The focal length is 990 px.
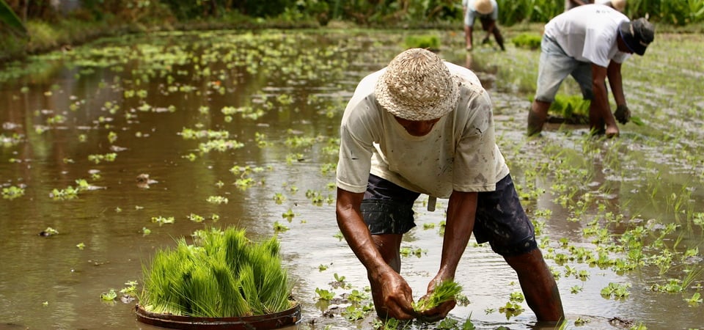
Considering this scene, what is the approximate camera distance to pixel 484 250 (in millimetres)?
6238

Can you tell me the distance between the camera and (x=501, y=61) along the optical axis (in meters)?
19.0

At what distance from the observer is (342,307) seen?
5.07m

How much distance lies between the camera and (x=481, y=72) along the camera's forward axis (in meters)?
17.3

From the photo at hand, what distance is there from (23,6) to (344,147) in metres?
19.2

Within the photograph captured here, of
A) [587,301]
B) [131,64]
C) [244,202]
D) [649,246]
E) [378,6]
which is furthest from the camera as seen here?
[378,6]

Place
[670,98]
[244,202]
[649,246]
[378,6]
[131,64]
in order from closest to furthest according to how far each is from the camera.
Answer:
[649,246] → [244,202] → [670,98] → [131,64] → [378,6]

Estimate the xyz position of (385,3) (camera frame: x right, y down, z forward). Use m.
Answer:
(1.18, -5.73, 34.97)

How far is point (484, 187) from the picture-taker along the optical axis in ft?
14.1

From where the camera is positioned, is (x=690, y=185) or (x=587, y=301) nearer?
(x=587, y=301)

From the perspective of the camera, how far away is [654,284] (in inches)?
213

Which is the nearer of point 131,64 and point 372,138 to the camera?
point 372,138

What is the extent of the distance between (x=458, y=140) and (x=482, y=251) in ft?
6.85

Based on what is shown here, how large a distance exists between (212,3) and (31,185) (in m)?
28.5

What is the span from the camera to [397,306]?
4.09 m

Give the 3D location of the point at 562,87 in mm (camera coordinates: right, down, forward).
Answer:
(3205, -1180, 15047)

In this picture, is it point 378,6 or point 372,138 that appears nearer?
point 372,138

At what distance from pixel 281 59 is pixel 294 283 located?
15.9m

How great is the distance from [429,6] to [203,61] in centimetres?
1522

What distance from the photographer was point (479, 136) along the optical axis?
13.7 ft

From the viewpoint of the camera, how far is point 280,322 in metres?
4.72

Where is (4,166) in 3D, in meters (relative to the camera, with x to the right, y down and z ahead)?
(-3.13, 0.02, 8.88)

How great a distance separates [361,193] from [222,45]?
21449 mm
